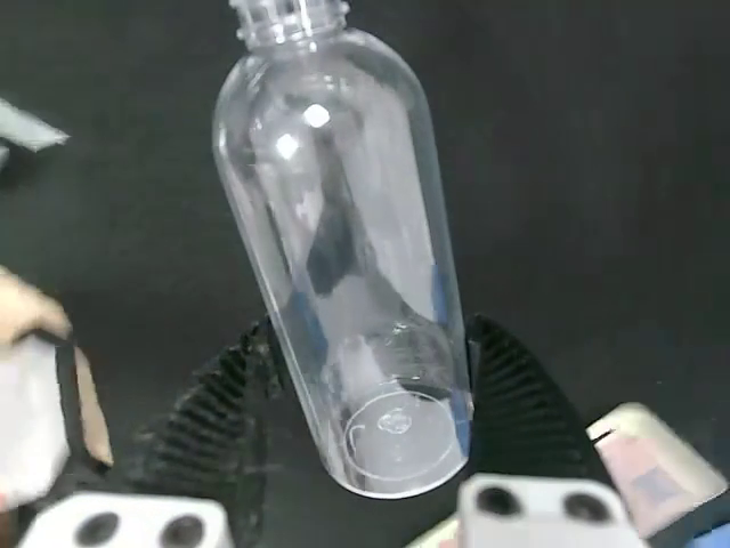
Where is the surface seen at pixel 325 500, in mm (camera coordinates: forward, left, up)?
(233, 15, -104)

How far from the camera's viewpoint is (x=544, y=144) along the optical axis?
16.8 cm

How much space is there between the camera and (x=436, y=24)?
152mm

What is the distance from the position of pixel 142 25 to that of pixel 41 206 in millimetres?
67

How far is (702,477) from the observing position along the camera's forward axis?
0.234 m

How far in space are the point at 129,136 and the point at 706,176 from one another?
0.621 ft

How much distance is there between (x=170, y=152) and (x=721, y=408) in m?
0.239

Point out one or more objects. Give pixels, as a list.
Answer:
- clear held bottle (338, 228)

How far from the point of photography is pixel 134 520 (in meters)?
0.075

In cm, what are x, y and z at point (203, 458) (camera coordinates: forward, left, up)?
(9.0, 2.7, -3.3)

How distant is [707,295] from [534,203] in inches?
3.15

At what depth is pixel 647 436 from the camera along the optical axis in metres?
0.220

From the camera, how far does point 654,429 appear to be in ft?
0.719

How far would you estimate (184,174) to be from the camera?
0.167m

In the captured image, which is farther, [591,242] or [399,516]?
[399,516]

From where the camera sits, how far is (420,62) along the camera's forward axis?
156 mm
